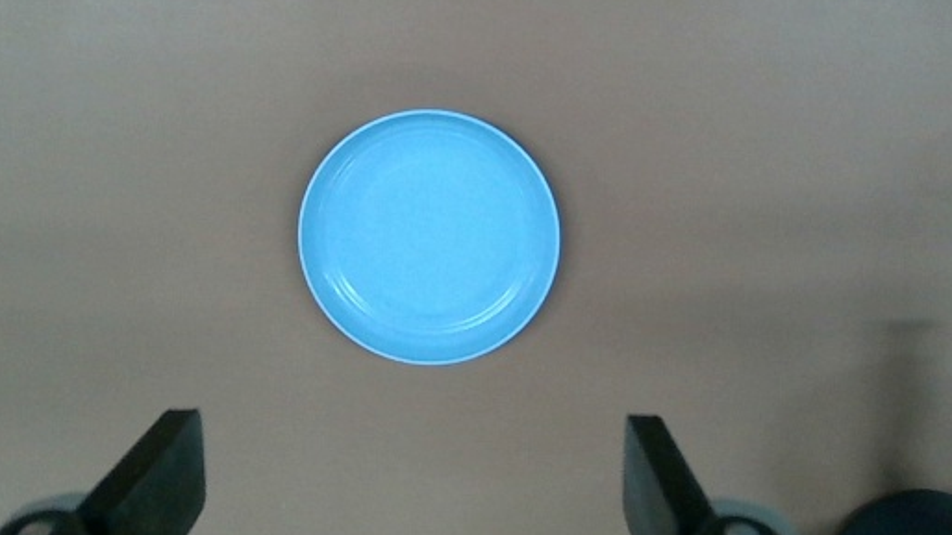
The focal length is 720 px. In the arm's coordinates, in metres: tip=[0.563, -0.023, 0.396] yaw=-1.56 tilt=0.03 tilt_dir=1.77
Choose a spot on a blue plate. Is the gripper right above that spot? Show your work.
Blue plate: pixel (428, 236)
Where the gripper would land: (465, 185)
Gap right in the image ≈ -0.029 m
Gap up in the image ≈ -0.040 m
Image right, in the arm's axes = (cos(yaw), sin(yaw)) = (cos(-1.56), sin(-1.56)) = (0.011, -1.000)
Image up, in the arm's axes = (-sin(yaw), cos(yaw)) = (1.000, 0.011)
Move = gap right * image right + gap up * image up = -0.029 * (0.011, -1.000) + (-0.040) * (1.000, 0.011) = (-0.040, 0.029) m
Target = tip + move = (0.563, -0.023) + (-0.040, 0.029) = (0.523, 0.006) m
Length of the move = sqrt((-0.040)^2 + 0.029^2) = 0.049 m
Lined up (within 0.02 m)? 0.049 >= 0.02, so no
